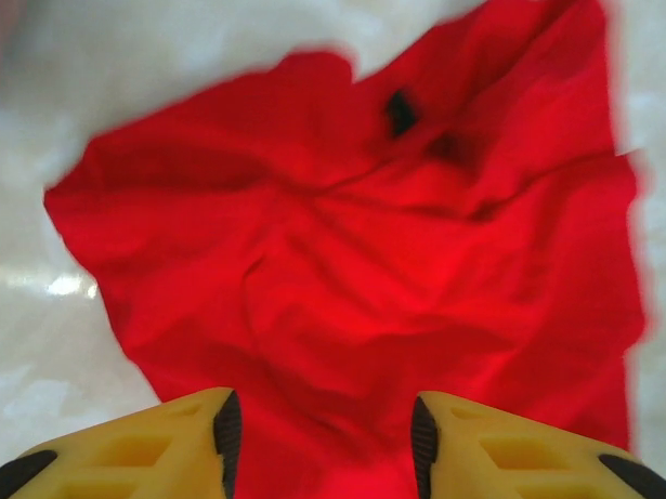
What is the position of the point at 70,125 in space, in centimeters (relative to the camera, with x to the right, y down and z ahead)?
(-9.2, -4.4, 14.6)

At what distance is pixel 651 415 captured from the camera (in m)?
0.269

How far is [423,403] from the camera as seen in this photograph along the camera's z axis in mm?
85

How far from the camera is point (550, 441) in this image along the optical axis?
0.226 ft

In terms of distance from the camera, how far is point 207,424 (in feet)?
0.238

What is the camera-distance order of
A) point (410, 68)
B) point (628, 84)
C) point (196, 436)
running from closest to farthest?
point (196, 436)
point (410, 68)
point (628, 84)

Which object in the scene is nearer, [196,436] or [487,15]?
[196,436]

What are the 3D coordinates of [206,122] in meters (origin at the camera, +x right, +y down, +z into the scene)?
(-0.047, -0.047, 0.158)

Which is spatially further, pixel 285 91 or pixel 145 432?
pixel 285 91

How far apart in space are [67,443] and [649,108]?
0.312m

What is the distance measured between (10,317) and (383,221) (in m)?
0.143

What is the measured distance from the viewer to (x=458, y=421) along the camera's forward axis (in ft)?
0.246

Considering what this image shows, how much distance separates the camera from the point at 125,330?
0.477 ft

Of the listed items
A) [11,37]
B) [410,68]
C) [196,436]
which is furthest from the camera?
[410,68]

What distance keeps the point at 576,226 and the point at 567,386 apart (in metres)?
0.081

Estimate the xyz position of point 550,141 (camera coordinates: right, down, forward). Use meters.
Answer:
(0.106, -0.053, 0.209)

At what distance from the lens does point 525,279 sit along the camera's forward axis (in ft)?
0.687

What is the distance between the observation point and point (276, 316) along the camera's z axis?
0.555ft

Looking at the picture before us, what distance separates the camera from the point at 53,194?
0.440 feet

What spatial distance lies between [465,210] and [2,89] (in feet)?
0.592

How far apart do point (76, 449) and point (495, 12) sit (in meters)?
0.225

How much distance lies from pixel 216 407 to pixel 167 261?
84 millimetres
